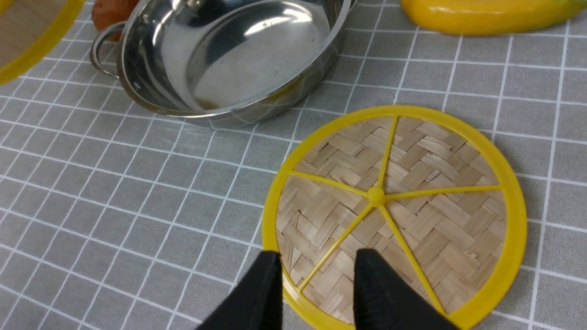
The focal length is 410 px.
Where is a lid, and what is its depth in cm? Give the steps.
Location: (396, 184)
Endpoints: (263, 217), (525, 216)
Size in the image = sqrt((525 - 263)**2 + (217 - 216)**2) = 262 px
Actual size ~ 22.1 cm
Distance = focal length * actual size / size in the image = 410 * 22.1 / 262 = 34.6 cm
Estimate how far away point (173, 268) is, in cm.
42.1
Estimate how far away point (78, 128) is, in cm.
57.8
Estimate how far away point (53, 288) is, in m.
0.457
